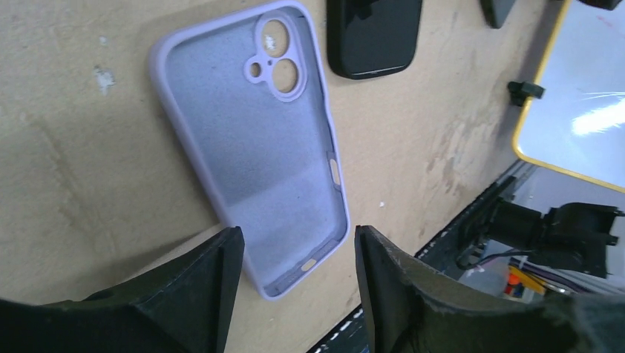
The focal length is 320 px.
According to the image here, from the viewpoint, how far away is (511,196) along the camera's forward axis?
21.25 inches

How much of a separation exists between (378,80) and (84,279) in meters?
0.191

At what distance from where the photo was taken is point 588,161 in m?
0.390

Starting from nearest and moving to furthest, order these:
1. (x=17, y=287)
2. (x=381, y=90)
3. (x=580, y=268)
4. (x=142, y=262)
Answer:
(x=17, y=287)
(x=142, y=262)
(x=381, y=90)
(x=580, y=268)

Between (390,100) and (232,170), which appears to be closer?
(232,170)

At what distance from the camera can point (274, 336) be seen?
0.719 feet

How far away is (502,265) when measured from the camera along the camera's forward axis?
0.698 metres

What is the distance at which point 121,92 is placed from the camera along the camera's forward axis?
0.114 meters

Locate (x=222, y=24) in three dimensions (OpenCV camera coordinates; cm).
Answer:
(-3.5, -6.0, 12.5)

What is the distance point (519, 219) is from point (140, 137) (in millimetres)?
488

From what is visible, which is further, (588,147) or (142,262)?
(588,147)

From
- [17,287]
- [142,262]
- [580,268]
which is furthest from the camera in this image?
[580,268]

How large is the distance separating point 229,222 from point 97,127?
69 mm

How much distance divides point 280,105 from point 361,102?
0.067 m

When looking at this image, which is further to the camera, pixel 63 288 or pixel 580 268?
pixel 580 268

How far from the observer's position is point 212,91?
13.7cm

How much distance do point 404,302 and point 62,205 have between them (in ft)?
0.384

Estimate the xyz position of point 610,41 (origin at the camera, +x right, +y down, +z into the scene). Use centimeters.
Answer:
(36.3, -16.5, 38.2)

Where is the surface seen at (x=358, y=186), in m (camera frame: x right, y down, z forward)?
(0.034, 0.007, 0.234)

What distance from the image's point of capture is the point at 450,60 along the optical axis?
27.5 cm

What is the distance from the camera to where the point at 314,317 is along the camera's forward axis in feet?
0.812

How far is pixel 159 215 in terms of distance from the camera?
0.450 ft

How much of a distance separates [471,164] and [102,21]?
1.293 feet
